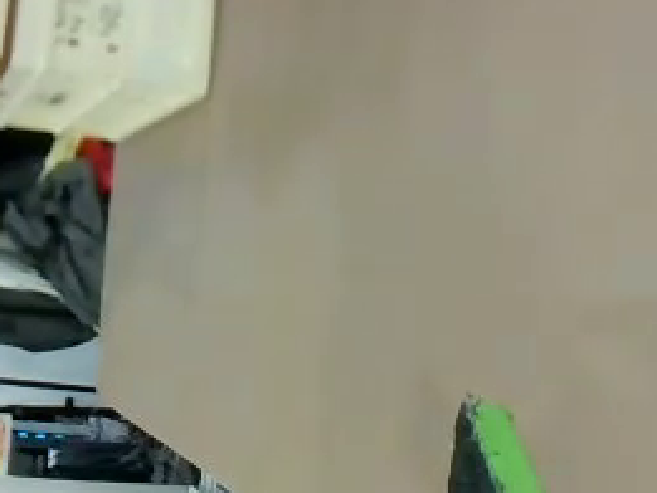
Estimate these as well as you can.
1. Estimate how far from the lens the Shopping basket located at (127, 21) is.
About 849 millimetres
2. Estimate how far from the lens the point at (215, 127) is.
About 865 millimetres
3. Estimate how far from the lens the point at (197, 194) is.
About 887 millimetres
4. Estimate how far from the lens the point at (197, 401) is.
About 827 millimetres
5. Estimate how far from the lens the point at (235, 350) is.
About 755 millimetres
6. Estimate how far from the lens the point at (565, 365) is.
About 401 millimetres
